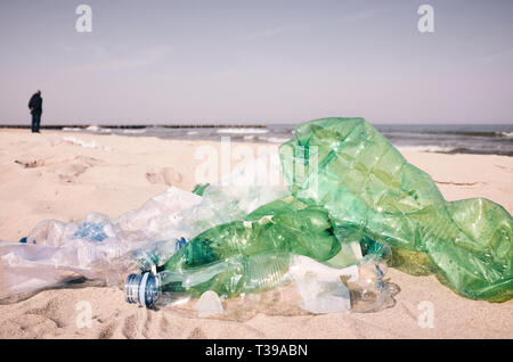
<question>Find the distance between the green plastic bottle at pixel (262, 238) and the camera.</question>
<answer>46cm</answer>
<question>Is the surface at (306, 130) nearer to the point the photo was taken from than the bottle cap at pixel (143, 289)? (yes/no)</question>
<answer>no</answer>
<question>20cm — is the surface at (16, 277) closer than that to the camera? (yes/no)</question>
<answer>no</answer>
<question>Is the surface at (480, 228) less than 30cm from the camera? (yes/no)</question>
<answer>no</answer>
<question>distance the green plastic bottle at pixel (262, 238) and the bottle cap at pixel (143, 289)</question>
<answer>14cm</answer>
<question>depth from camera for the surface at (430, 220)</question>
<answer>46cm</answer>
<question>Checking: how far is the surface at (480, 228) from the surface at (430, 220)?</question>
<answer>5cm</answer>
